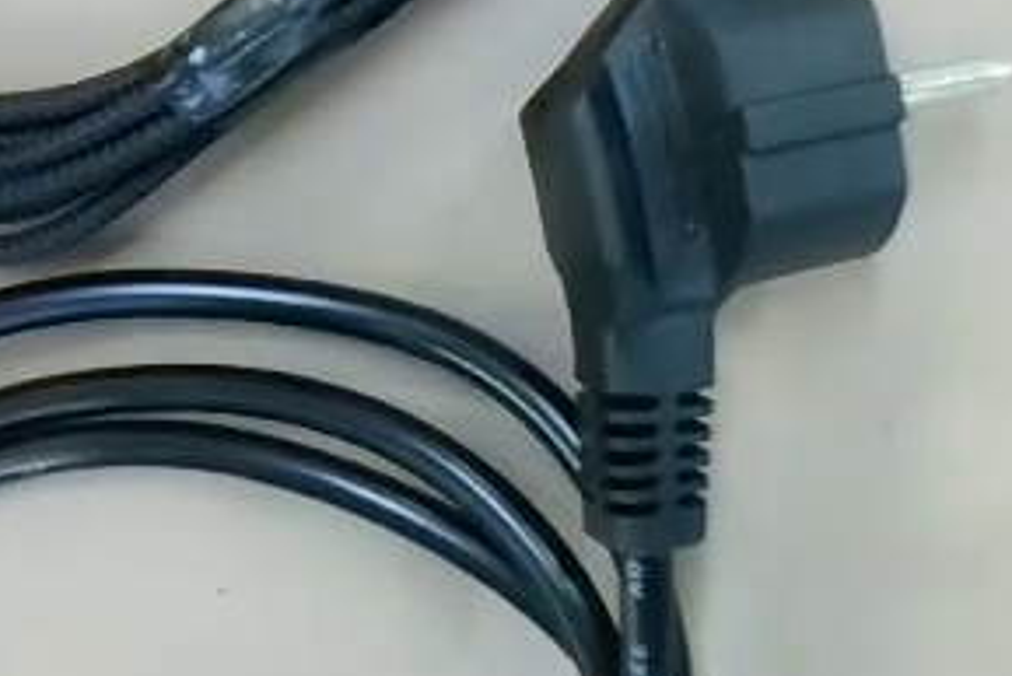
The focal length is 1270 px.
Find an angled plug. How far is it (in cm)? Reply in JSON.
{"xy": [716, 110], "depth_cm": 12.5}
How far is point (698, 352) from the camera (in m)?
0.14
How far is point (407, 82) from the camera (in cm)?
16.1
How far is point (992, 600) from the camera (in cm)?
17.2
